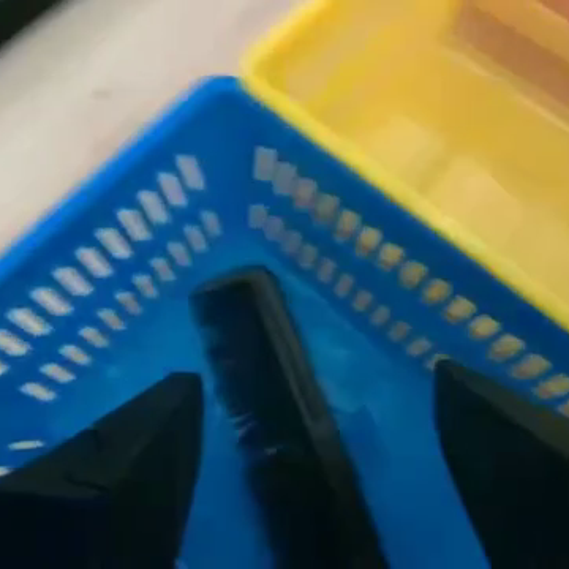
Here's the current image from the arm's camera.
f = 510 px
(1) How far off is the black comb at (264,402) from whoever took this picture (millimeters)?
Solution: 149 millimetres
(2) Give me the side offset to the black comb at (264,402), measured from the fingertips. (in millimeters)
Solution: 11 millimetres left
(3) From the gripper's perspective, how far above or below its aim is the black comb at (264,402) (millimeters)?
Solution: 26 millimetres down
